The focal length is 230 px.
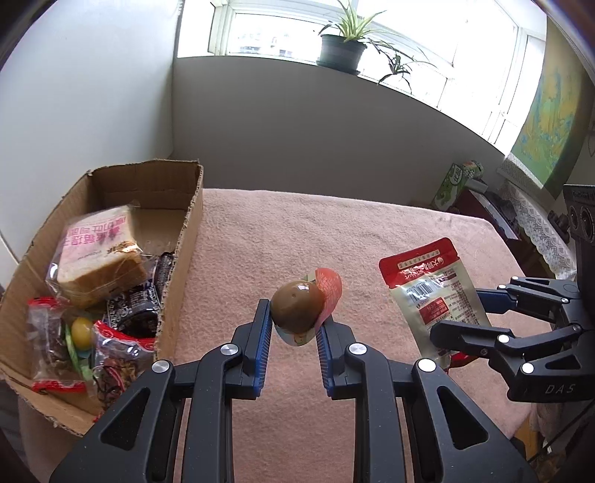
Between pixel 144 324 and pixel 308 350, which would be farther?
pixel 308 350

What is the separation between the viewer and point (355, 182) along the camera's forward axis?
2.748 ft

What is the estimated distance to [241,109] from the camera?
58.8cm

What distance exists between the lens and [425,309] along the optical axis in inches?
5.18

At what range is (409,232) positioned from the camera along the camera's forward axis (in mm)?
318

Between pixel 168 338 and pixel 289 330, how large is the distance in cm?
7.9

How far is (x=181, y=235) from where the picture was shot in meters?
0.15

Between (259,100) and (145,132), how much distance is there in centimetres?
34.2

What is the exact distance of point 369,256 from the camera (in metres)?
0.26

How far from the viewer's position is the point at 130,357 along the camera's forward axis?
0.336ft

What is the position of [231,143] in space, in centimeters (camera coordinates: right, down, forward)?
(-19.7, -33.5, 66.5)

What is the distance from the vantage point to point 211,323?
17.3 centimetres

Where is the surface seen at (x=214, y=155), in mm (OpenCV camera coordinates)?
(-261, -306, 685)

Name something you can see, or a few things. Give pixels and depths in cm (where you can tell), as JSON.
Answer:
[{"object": "egg", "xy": [298, 310], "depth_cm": 10.5}, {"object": "box", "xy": [186, 238]}]

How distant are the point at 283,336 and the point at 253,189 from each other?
0.76m

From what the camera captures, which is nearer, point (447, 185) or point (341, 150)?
point (341, 150)

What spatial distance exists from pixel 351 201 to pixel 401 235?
3.59 inches

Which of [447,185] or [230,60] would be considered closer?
[230,60]
